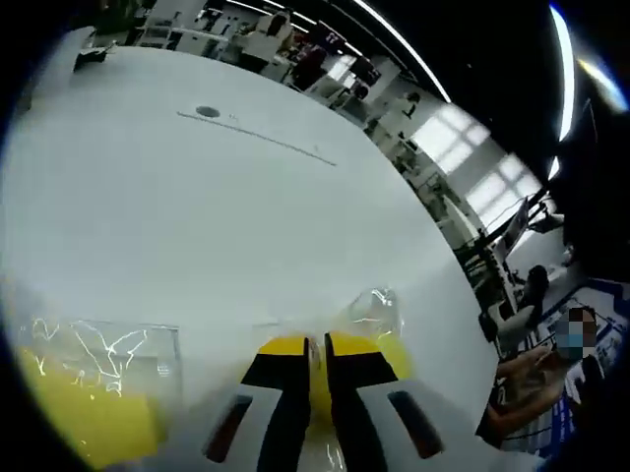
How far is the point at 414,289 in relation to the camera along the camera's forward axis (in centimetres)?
27.6

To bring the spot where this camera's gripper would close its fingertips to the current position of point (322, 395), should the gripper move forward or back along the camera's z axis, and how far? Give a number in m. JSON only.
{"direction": "back", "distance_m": 0.020}

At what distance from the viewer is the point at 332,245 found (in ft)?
0.745

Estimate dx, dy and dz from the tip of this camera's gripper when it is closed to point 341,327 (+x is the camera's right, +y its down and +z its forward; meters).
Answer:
(0.021, 0.027, 0.039)

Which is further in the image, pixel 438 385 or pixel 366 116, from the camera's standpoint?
pixel 366 116

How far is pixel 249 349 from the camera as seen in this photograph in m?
0.113

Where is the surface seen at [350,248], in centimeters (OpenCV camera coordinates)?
(3.8, 1.4, 24.4)

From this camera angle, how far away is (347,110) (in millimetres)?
2510

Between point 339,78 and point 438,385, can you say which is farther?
point 339,78

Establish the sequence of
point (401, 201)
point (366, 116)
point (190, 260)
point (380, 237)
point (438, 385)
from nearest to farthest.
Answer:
point (190, 260) < point (438, 385) < point (380, 237) < point (401, 201) < point (366, 116)

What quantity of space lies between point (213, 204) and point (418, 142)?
17.881 feet

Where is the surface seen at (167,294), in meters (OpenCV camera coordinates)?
(-0.093, 0.036, 0.101)

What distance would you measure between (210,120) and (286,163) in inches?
5.38

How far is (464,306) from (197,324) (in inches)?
19.74

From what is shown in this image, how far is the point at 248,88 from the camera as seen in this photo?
1.384 feet

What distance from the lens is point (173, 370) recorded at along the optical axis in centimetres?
7.6

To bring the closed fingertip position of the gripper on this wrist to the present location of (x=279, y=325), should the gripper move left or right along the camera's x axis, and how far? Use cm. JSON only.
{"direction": "left", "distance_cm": 2.5}

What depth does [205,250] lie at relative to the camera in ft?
0.444

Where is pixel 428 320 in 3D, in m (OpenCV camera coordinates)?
(0.157, 0.120, 0.252)

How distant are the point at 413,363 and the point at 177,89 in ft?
1.798

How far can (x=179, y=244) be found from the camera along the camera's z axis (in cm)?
12.5

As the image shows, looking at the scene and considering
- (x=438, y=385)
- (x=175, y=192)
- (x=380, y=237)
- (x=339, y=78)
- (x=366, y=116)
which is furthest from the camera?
(x=339, y=78)

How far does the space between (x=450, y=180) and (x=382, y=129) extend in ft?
7.104

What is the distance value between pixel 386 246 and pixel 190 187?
0.266 meters

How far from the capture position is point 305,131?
417 mm

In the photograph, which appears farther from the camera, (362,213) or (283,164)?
(362,213)

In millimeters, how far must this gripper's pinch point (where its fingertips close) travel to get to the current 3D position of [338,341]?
36
